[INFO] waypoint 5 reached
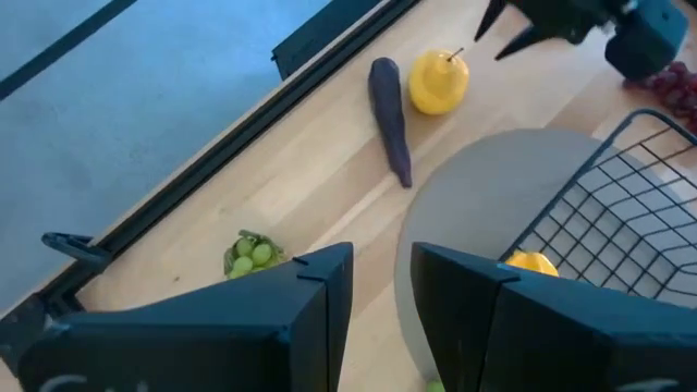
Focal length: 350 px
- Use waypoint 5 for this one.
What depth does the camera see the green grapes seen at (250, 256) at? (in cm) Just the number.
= 36.3
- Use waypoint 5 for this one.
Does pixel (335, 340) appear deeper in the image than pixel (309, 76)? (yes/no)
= No.
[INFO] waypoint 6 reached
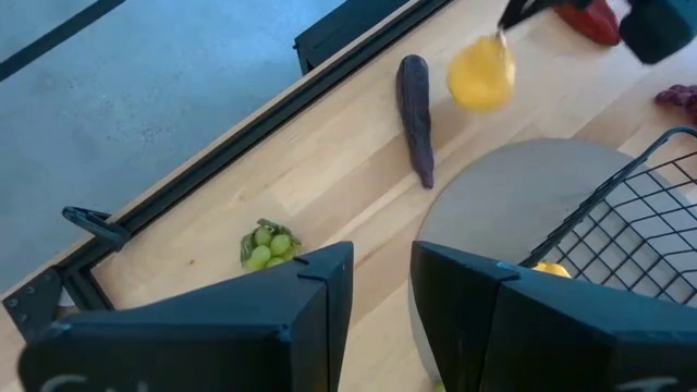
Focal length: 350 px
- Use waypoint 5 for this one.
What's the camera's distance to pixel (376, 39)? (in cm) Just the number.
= 48.0
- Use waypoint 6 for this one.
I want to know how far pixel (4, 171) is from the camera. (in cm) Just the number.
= 128.7
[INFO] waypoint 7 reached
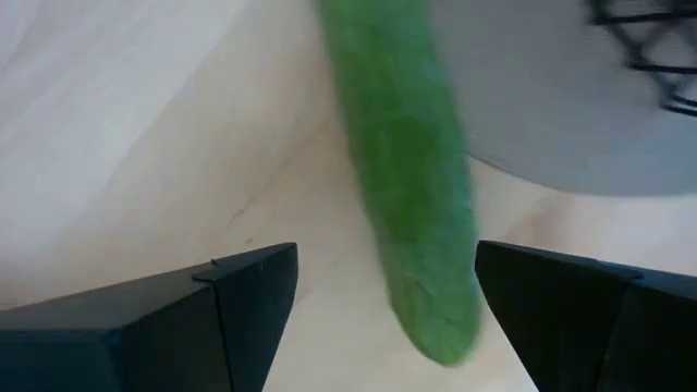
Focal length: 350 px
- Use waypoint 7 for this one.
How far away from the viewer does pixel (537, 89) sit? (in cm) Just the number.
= 14.6
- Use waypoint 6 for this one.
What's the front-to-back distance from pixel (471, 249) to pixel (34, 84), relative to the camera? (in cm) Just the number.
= 95.2
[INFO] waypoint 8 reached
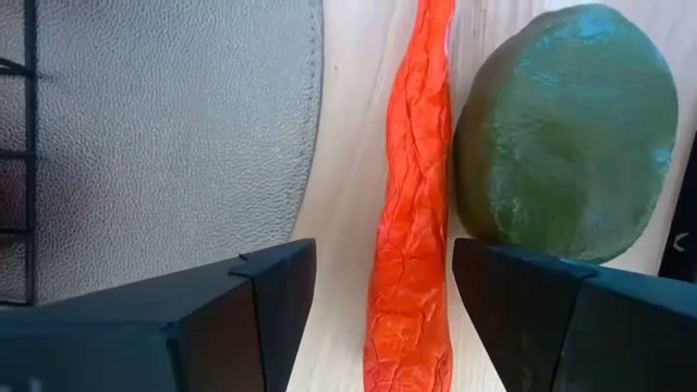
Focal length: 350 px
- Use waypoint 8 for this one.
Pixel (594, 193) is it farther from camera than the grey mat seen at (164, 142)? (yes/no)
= No.
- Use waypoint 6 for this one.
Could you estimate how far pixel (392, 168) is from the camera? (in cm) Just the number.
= 43.6
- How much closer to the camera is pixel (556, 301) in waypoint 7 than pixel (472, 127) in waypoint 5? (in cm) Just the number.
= 37.8
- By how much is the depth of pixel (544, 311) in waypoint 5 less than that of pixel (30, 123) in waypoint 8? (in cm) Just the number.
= 7.3
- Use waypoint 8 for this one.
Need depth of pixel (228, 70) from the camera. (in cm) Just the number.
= 12.7
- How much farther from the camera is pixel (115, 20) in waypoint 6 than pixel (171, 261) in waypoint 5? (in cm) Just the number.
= 101.7
